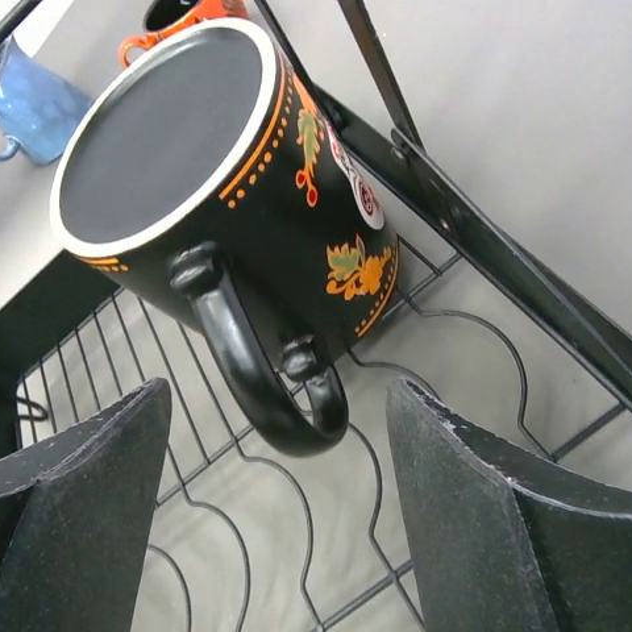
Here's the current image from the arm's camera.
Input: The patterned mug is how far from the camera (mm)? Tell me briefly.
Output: Maybe 153 mm.
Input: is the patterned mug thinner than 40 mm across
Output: no
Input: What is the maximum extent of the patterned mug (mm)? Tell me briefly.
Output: I'd say 148 mm.
